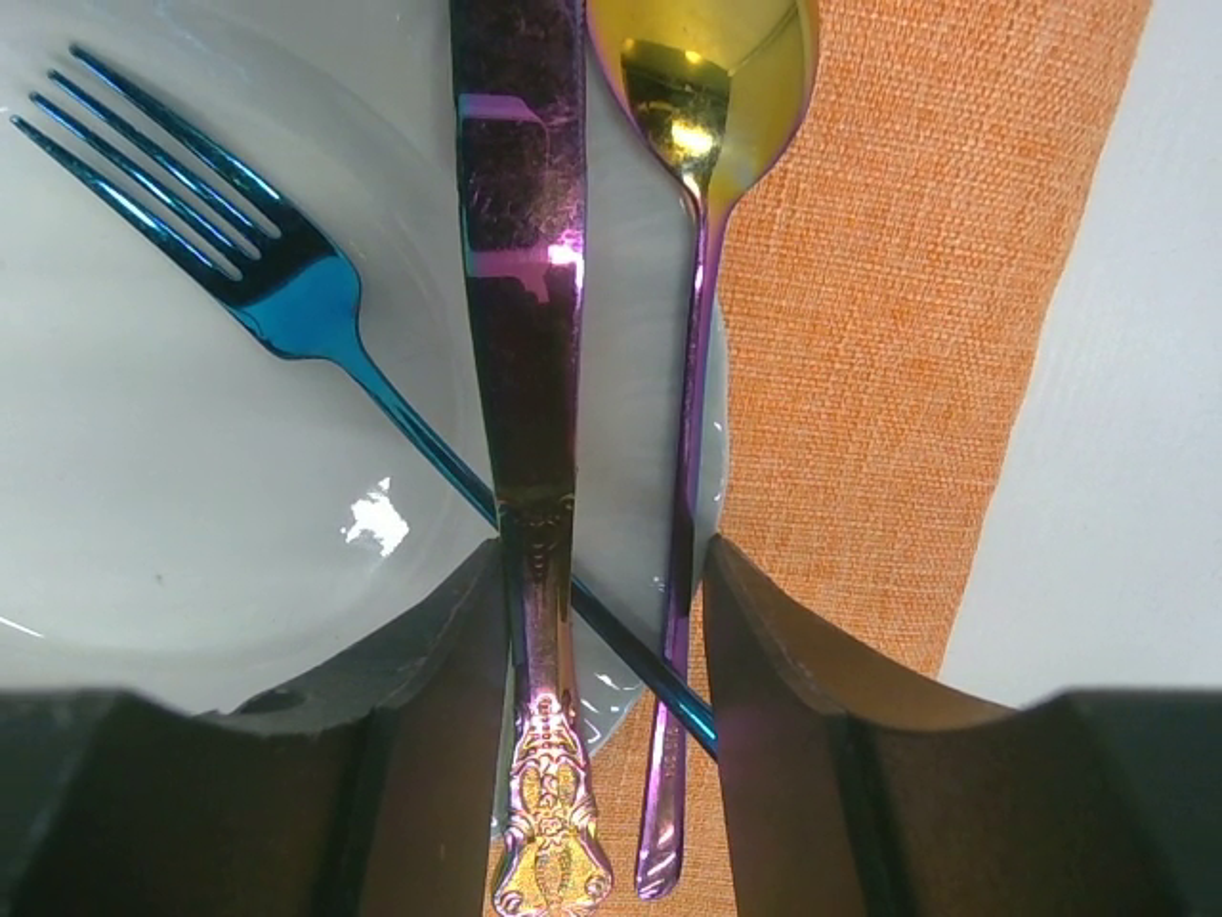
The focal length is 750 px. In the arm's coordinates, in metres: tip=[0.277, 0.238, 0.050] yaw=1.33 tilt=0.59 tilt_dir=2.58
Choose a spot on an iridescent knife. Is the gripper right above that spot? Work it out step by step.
Iridescent knife: pixel (520, 52)
Where the gripper would land: (585, 510)
Error right in the picture ~ -0.014 m
Error up in the picture ~ 0.087 m
Picture right, in the arm's axes = (cos(yaw), sin(yaw)) = (cos(1.33), sin(1.33)) = (0.238, 0.971)
Picture up, in the arm's axes = (-sin(yaw), cos(yaw)) = (-0.971, 0.238)
Move = error right * picture right + error up * picture up = -0.014 * (0.238, 0.971) + 0.087 * (-0.971, 0.238) = (-0.088, 0.007) m
New position = tip + move = (0.277, 0.238) + (-0.088, 0.007) = (0.189, 0.245) m
Distance to move = sqrt((-0.088)**2 + 0.007**2) = 0.088 m
Lined up (within 0.02 m)? 0.088 >= 0.02, so no
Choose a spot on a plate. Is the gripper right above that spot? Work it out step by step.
Plate: pixel (222, 516)
Where the gripper would land: (585, 510)
Error right in the picture ~ -0.077 m
Error up in the picture ~ 0.007 m
Picture right, in the arm's axes = (cos(yaw), sin(yaw)) = (cos(1.33), sin(1.33)) = (0.238, 0.971)
Picture up, in the arm's axes = (-sin(yaw), cos(yaw)) = (-0.971, 0.238)
Move = error right * picture right + error up * picture up = -0.077 * (0.238, 0.971) + 0.007 * (-0.971, 0.238) = (-0.025, -0.073) m
New position = tip + move = (0.277, 0.238) + (-0.025, -0.073) = (0.252, 0.165) m
Distance to move = sqrt((-0.025)**2 + (-0.073)**2) = 0.077 m
Lined up (within 0.02 m)? 0.077 >= 0.02, so no
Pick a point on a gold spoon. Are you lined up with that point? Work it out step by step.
Gold spoon: pixel (711, 77)
Where the gripper would land: (585, 510)
Error right in the picture ~ 0.017 m
Error up in the picture ~ 0.086 m
Picture right, in the arm's axes = (cos(yaw), sin(yaw)) = (cos(1.33), sin(1.33)) = (0.238, 0.971)
Picture up, in the arm's axes = (-sin(yaw), cos(yaw)) = (-0.971, 0.238)
Move = error right * picture right + error up * picture up = 0.017 * (0.238, 0.971) + 0.086 * (-0.971, 0.238) = (-0.079, 0.037) m
New position = tip + move = (0.277, 0.238) + (-0.079, 0.037) = (0.198, 0.275) m
Distance to move = sqrt((-0.079)**2 + 0.037**2) = 0.087 m
Lined up (within 0.02 m)? 0.087 >= 0.02, so no
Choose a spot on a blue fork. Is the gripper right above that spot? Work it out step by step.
Blue fork: pixel (281, 281)
Where the gripper would land: (585, 510)
Error right in the picture ~ -0.057 m
Error up in the picture ~ 0.054 m
Picture right, in the arm's axes = (cos(yaw), sin(yaw)) = (cos(1.33), sin(1.33)) = (0.238, 0.971)
Picture up, in the arm's axes = (-sin(yaw), cos(yaw)) = (-0.971, 0.238)
Move = error right * picture right + error up * picture up = -0.057 * (0.238, 0.971) + 0.054 * (-0.971, 0.238) = (-0.066, -0.042) m
New position = tip + move = (0.277, 0.238) + (-0.066, -0.042) = (0.211, 0.196) m
Distance to move = sqrt((-0.066)**2 + (-0.042)**2) = 0.078 m
Lined up (within 0.02 m)? 0.078 >= 0.02, so no
